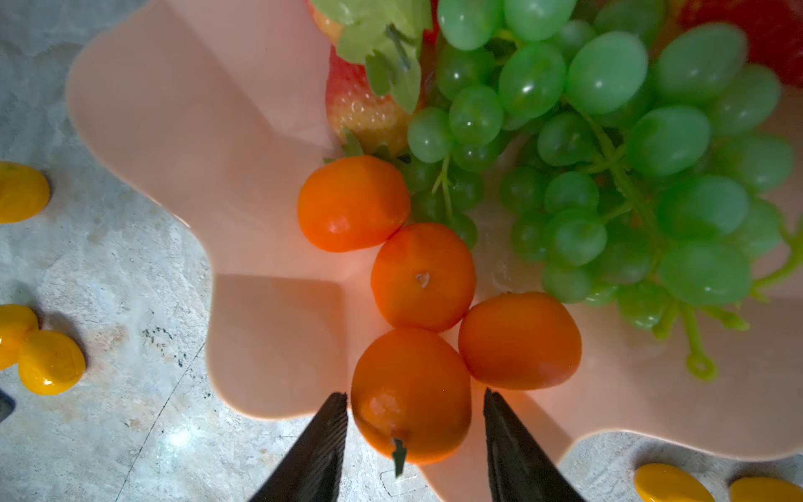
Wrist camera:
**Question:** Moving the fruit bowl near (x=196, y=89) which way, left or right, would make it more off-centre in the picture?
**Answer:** left

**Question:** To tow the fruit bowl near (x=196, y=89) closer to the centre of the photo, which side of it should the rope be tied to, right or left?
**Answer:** right

